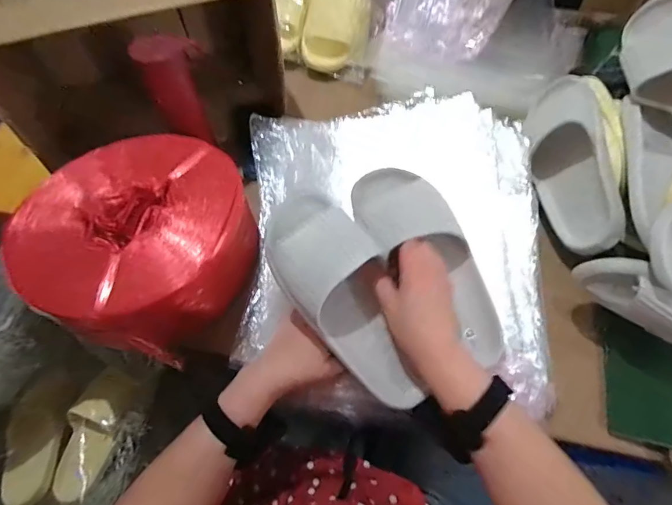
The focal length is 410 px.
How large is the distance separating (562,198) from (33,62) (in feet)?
2.609

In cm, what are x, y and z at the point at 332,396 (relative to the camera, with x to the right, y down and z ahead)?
(-0.4, 17.7, 50.1)

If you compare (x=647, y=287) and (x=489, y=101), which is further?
(x=489, y=101)

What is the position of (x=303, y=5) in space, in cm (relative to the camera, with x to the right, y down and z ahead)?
(-6.4, -49.0, 80.3)

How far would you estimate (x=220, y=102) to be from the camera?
0.767m

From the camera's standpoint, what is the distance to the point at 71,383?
0.838 metres

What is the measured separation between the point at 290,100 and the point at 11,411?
2.576 ft

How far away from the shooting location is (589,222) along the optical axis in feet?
1.837

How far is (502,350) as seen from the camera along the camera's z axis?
0.447 meters

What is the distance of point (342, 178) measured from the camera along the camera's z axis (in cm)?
60.6

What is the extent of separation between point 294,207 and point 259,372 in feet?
0.628

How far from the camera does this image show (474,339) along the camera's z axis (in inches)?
18.03

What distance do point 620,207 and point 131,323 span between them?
626 millimetres

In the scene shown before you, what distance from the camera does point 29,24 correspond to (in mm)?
581

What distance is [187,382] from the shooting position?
660 millimetres

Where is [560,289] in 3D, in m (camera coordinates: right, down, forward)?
(0.334, 0.055, 0.603)

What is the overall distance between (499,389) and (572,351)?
0.612 feet

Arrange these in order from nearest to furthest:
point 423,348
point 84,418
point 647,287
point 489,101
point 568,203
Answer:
point 423,348 → point 647,287 → point 568,203 → point 489,101 → point 84,418

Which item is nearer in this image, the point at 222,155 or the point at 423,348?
the point at 423,348

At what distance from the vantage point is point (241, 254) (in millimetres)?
550

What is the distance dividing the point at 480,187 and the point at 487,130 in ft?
0.289

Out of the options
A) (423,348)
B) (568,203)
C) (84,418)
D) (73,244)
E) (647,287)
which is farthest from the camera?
(84,418)

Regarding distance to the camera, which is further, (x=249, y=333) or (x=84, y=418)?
(x=84, y=418)
